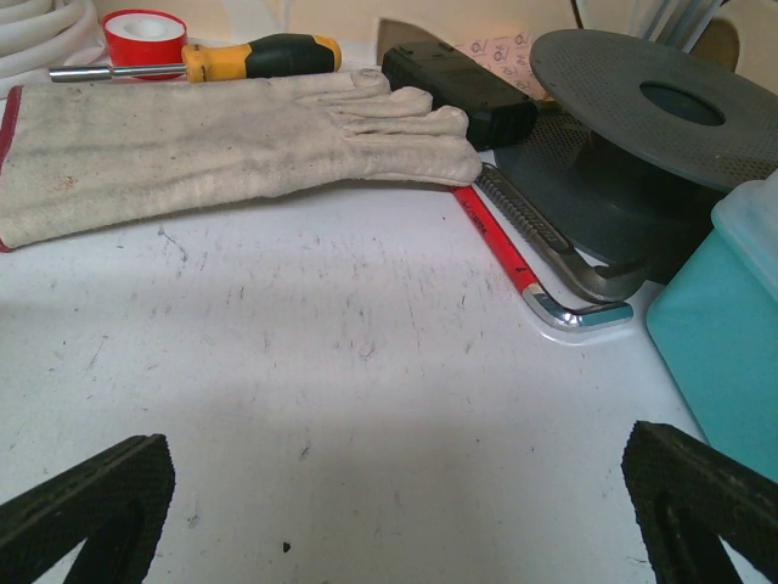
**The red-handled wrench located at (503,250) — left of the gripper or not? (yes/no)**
no

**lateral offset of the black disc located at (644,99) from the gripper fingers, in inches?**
right 5.4 in

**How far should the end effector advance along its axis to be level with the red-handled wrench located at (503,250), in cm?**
approximately 16.4 cm

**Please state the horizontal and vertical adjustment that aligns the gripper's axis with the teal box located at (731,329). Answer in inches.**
right 5.3 in, then down 1.0 in

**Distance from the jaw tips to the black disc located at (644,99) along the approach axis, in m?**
approximately 0.210 m

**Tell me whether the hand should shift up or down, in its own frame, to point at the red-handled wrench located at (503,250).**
down

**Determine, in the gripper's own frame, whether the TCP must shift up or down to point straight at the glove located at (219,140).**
up

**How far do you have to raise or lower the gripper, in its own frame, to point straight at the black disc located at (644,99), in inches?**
up 2.0 in

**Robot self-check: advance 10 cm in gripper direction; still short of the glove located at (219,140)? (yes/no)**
yes

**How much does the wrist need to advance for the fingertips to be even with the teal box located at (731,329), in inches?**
approximately 3.6 in

